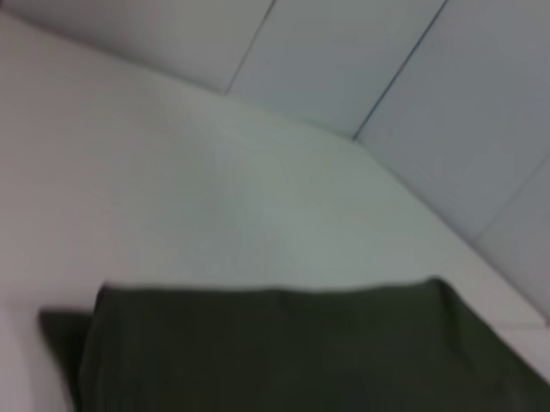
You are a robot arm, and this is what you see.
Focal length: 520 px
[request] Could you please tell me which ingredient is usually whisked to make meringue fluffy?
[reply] Egg whites
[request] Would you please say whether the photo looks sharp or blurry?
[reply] Blurry
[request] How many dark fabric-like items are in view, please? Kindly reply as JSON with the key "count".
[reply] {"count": 1}
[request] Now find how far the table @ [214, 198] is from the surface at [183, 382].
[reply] The vector from the surface at [183, 382] to the table @ [214, 198] has a length of 26.0 centimetres.
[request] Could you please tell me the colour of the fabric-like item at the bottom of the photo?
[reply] Dark green, nearly black
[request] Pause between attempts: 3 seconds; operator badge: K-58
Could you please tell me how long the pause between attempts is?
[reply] The pause between attempts is 3 seconds.
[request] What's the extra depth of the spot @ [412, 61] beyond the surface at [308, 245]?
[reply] Relative to the surface at [308, 245], the spot @ [412, 61] is further back by 49.9 centimetres.
